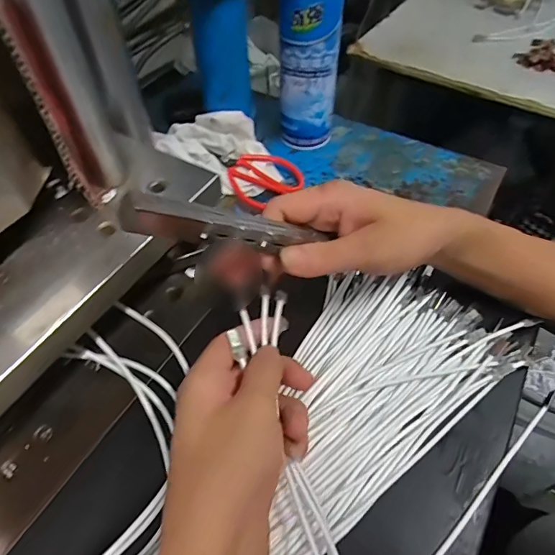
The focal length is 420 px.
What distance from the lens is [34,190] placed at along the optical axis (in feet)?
0.830

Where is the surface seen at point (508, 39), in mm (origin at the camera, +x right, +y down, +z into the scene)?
(440, -454, 802)

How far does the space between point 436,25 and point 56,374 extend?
0.881 meters

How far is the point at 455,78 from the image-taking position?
701 millimetres

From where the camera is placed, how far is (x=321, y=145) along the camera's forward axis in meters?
0.530

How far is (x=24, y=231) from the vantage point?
0.275m

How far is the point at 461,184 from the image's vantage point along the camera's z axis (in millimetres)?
482

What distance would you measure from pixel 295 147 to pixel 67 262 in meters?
0.343

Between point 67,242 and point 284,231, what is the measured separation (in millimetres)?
140

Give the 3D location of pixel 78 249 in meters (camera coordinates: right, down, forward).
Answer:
(-0.126, -0.018, 0.267)

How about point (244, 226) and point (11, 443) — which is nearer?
point (244, 226)

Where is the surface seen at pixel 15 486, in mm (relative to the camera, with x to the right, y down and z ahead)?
(-186, 148, 299)

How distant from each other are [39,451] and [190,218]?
0.724 feet

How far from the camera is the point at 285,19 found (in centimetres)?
41.8

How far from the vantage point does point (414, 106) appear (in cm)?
95.3

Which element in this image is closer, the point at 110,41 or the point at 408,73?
the point at 110,41

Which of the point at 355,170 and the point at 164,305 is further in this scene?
the point at 355,170

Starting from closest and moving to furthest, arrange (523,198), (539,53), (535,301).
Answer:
(535,301) → (539,53) → (523,198)

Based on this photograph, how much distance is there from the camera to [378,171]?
0.493 meters

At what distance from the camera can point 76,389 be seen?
0.327 metres

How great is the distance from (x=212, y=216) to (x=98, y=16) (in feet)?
0.635

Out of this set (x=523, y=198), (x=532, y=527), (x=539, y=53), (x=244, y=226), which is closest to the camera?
(x=244, y=226)

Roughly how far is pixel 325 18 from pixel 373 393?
0.349 m
